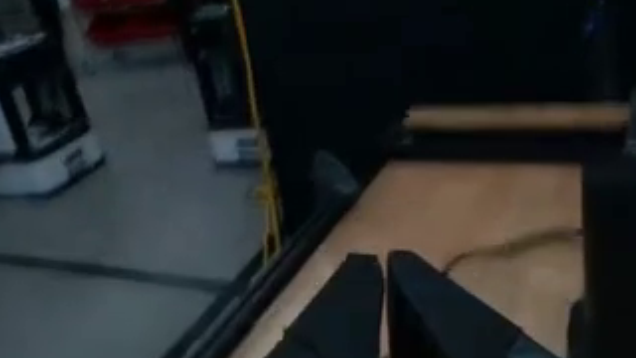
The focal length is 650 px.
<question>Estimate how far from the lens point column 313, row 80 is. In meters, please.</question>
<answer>1.568 m</answer>
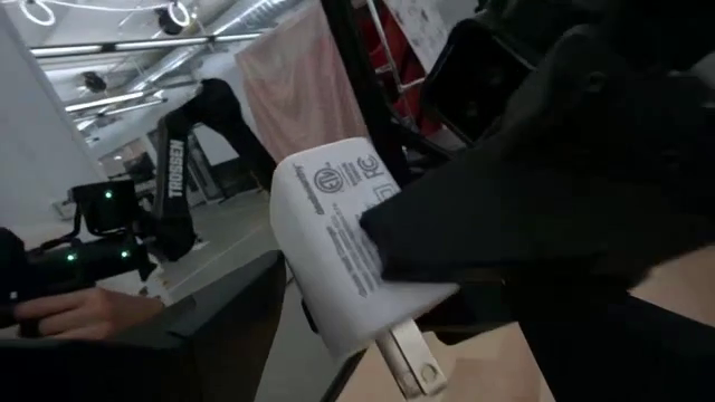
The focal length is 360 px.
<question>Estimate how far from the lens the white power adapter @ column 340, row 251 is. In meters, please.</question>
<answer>0.096 m</answer>
